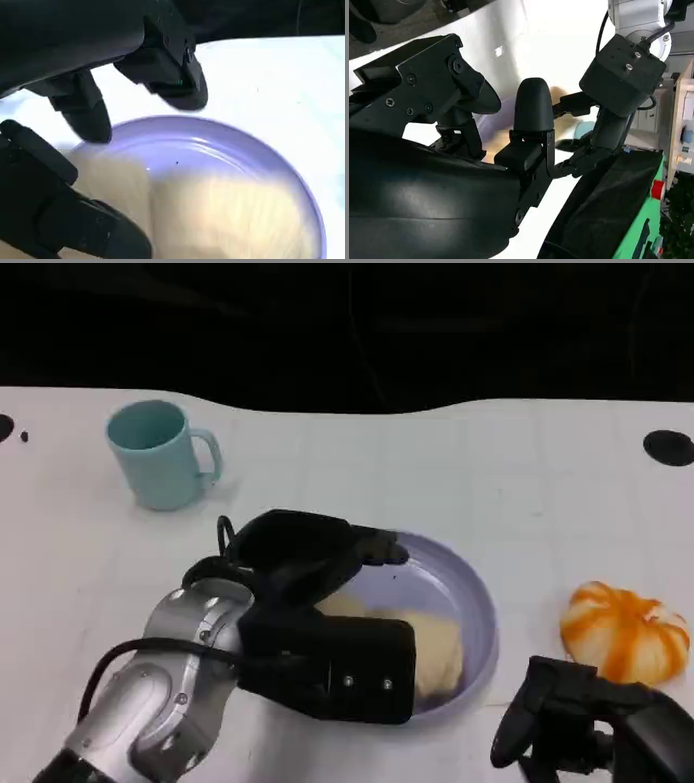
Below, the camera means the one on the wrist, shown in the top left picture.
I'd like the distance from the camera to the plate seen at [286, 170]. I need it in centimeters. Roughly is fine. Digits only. 25
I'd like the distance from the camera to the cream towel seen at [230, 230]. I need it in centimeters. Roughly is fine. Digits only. 16
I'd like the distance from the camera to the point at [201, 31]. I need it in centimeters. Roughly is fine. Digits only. 78
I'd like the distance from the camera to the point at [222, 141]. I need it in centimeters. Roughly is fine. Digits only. 29
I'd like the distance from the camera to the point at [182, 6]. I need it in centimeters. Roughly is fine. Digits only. 75
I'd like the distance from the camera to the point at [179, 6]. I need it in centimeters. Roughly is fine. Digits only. 75
